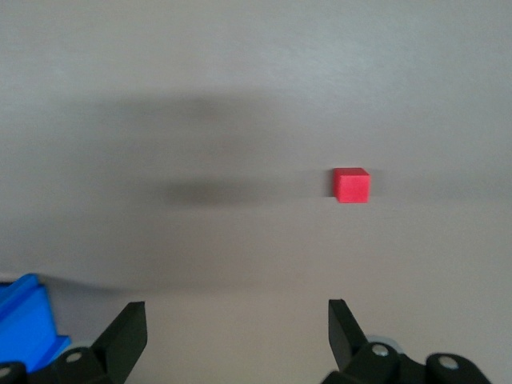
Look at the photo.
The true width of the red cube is 4.5 cm.
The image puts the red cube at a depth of 36.7 cm.
